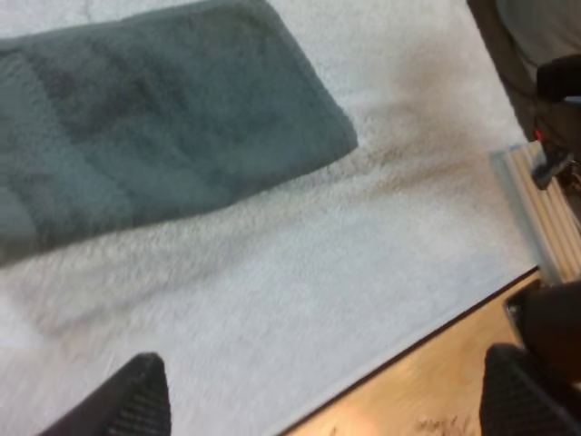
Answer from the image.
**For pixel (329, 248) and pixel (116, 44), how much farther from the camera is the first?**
2 inches.

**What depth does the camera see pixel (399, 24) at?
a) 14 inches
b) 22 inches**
b) 22 inches

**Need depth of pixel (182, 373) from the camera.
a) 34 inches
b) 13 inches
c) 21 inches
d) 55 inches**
b) 13 inches

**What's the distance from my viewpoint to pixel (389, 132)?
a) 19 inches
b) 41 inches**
a) 19 inches

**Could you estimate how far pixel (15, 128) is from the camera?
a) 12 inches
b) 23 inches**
a) 12 inches

